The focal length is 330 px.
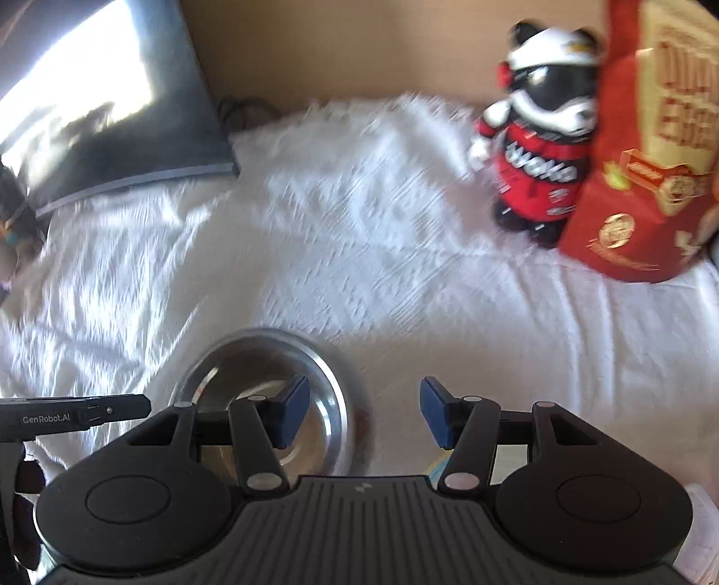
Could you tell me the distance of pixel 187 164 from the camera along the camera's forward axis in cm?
33.9

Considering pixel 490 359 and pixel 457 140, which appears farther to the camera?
pixel 457 140

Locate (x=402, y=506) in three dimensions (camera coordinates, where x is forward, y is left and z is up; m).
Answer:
(0.049, -0.007, -0.034)

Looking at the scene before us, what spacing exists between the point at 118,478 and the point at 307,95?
17.23 inches

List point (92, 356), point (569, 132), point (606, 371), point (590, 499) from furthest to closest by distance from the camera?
point (92, 356) → point (606, 371) → point (569, 132) → point (590, 499)

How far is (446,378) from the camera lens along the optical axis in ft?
0.971

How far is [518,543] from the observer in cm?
3.8

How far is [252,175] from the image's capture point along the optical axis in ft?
1.258

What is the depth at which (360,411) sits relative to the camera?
0.290 meters

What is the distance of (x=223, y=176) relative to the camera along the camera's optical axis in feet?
1.190

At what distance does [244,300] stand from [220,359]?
0.099 m

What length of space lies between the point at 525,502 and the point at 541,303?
316mm

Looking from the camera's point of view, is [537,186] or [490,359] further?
[490,359]

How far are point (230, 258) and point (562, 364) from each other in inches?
15.04

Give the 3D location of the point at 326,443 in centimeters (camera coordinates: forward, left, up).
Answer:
(27.0, 3.3, -12.1)

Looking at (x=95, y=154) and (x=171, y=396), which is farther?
(x=95, y=154)

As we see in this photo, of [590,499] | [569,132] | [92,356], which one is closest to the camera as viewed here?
[590,499]

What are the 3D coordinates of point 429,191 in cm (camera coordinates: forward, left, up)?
(36.2, -7.4, 12.8)

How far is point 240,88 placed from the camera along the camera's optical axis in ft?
1.219

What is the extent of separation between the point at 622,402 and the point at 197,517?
14.27 inches

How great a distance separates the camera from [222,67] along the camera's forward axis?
34.3 cm

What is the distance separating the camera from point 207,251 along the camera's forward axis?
0.365 metres

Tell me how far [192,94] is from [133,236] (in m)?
0.220
